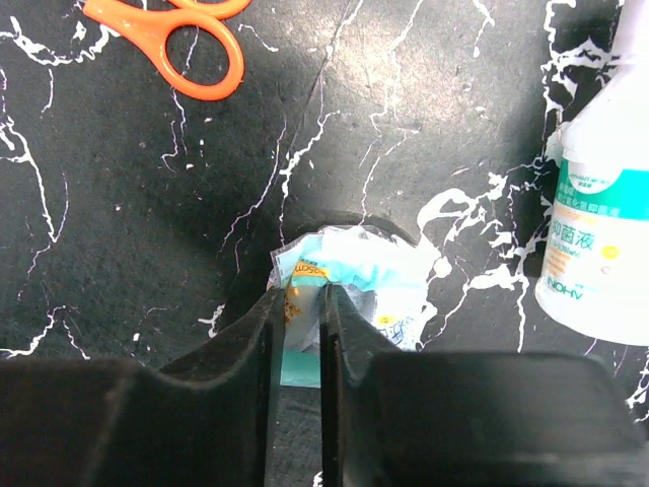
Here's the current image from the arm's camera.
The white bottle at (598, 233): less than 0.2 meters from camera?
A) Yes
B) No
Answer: A) Yes
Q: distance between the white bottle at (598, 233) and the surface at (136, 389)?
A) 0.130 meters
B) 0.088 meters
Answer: A) 0.130 meters
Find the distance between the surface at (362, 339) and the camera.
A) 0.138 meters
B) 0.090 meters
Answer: B) 0.090 meters
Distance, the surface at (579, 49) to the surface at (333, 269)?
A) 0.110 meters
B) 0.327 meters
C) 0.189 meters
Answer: A) 0.110 meters
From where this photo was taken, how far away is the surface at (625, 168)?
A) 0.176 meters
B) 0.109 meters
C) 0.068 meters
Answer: B) 0.109 meters
